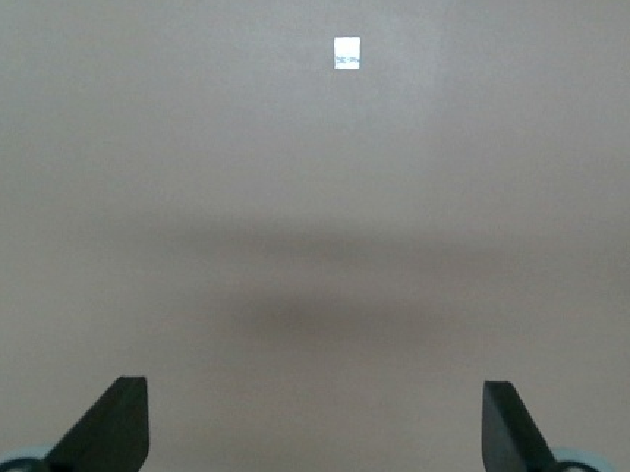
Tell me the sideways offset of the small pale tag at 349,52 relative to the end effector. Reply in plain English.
Just about 6 mm to the right.
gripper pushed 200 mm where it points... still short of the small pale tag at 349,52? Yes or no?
Yes.
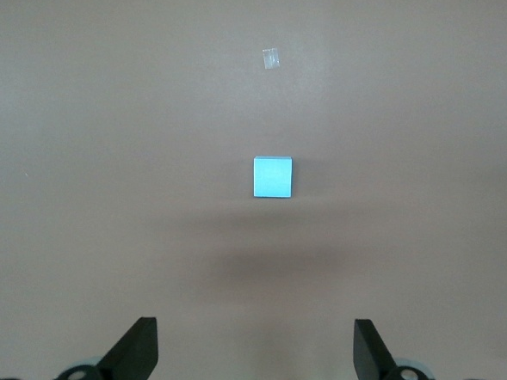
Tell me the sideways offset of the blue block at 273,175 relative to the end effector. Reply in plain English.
Just about 2 mm to the right.
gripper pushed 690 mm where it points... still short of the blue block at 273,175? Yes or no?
No.
